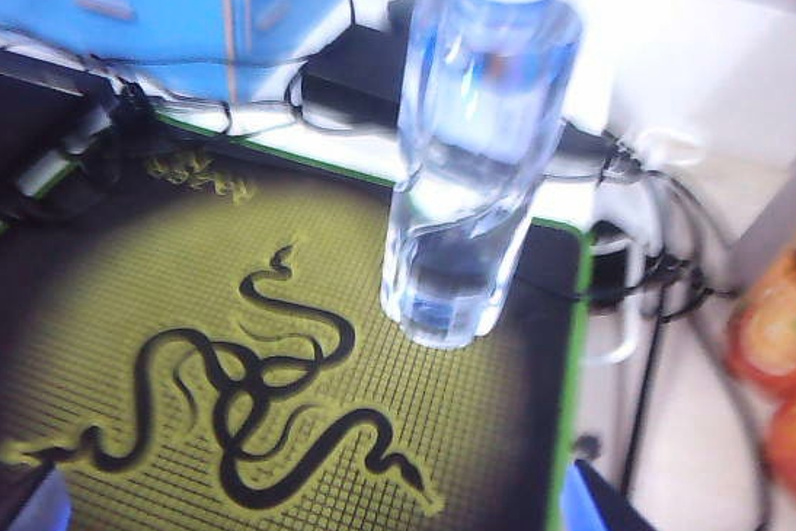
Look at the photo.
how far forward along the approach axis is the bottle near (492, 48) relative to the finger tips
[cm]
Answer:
about 14.0 centimeters
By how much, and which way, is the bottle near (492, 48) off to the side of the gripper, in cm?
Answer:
right: 4.2 centimeters
